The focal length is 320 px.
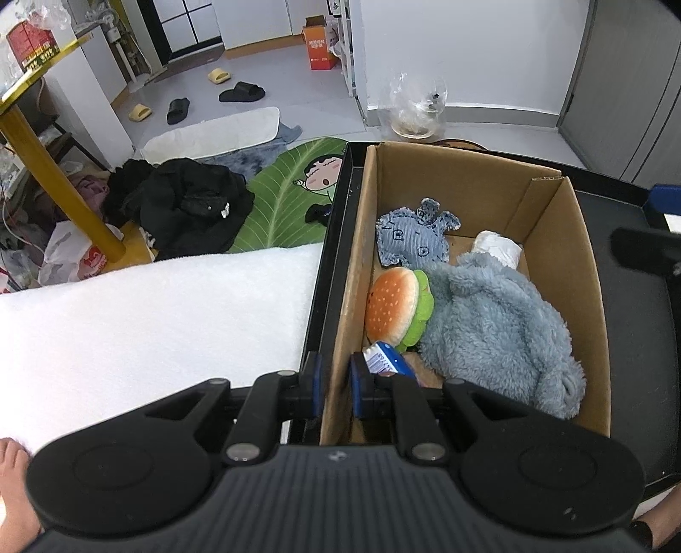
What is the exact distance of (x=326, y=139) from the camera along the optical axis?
105.4 centimetres

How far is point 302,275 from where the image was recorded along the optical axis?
270 millimetres

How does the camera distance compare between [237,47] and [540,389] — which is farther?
[237,47]

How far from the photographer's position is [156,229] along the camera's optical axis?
74.2cm

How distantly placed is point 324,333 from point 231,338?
0.080m

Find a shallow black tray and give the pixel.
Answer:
(630, 323)

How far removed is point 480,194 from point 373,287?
0.362 ft

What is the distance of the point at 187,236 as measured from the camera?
790 mm

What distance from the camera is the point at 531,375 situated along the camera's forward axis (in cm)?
13.7

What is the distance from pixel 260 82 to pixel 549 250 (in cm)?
165.2

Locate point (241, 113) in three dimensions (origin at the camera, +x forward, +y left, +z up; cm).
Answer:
(120.8, 41.6, 74.5)

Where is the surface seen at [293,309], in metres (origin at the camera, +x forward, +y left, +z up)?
(0.255, 0.035, -0.022)

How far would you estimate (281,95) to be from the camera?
126.4 centimetres

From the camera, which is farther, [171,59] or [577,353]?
[171,59]

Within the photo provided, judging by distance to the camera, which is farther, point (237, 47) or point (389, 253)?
point (237, 47)

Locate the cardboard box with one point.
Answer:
(592, 306)

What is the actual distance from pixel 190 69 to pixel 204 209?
5.769ft

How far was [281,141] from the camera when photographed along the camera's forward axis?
1.071 meters

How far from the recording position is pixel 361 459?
57mm
